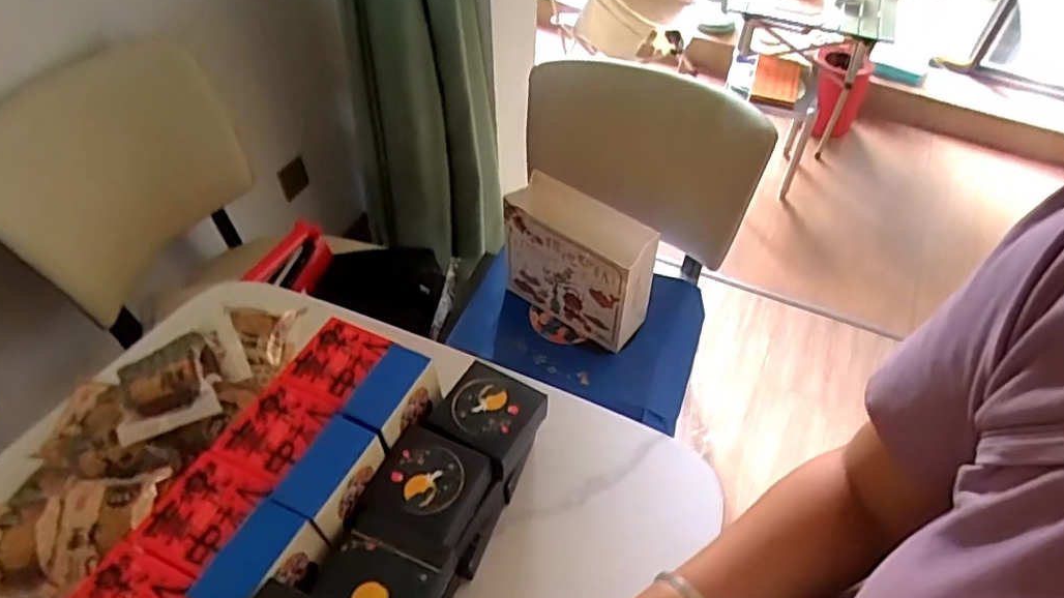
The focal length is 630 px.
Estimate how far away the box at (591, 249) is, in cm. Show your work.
Edges: (505, 225), (649, 299)
Real size ≈ 29.7 cm
Size in the image = sqrt((649 - 505)^2 + (299 - 225)^2) = 162 px
Depth = focal length * real size / size in the image = 630 * 29.7 / 162 = 115.5 cm
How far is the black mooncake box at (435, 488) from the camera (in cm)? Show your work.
Edges: (385, 458), (500, 510)
Real size ≈ 11.5 cm
Size in the image = sqrt((500 - 385)^2 + (510 - 458)^2) = 126 px
Depth = focal length * real size / size in the image = 630 * 11.5 / 126 = 57.5 cm
